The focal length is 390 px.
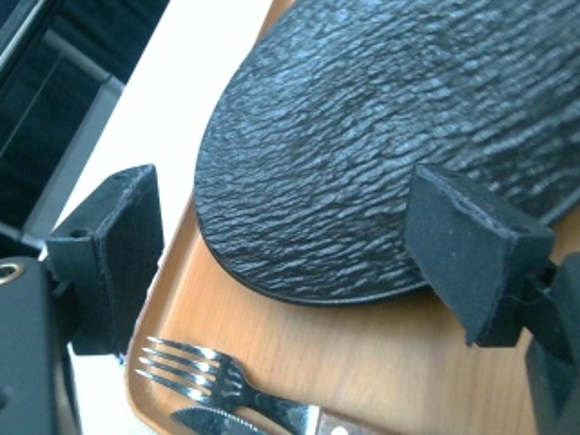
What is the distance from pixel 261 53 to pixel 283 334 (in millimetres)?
173

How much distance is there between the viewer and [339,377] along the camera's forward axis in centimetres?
14.5

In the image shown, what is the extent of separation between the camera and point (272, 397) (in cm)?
15.3

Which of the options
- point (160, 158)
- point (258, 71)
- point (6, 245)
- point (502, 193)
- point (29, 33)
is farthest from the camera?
point (6, 245)

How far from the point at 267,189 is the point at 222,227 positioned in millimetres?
29

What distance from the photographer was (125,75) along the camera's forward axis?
1.710 meters

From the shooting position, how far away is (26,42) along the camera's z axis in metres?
1.030

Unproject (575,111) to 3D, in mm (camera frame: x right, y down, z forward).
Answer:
(88, -33, 127)

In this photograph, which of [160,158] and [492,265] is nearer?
[492,265]

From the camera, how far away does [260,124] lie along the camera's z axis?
0.217 m

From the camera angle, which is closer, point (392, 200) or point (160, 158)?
point (392, 200)

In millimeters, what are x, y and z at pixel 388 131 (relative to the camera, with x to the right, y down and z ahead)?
(41, -36, 167)

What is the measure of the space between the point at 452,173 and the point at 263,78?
0.525 feet

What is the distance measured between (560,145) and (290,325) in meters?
0.115

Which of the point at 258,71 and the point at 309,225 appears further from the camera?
the point at 258,71

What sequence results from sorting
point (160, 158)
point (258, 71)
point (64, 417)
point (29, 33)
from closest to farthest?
point (64, 417)
point (258, 71)
point (160, 158)
point (29, 33)

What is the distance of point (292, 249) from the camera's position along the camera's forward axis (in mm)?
161

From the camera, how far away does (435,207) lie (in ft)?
0.320

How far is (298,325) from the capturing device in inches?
6.52

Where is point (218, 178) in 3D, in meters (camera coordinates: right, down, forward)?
(-0.039, -0.021, 0.211)

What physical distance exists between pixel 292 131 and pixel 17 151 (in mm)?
1638

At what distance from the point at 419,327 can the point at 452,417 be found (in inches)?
1.13

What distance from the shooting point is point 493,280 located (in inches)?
3.11
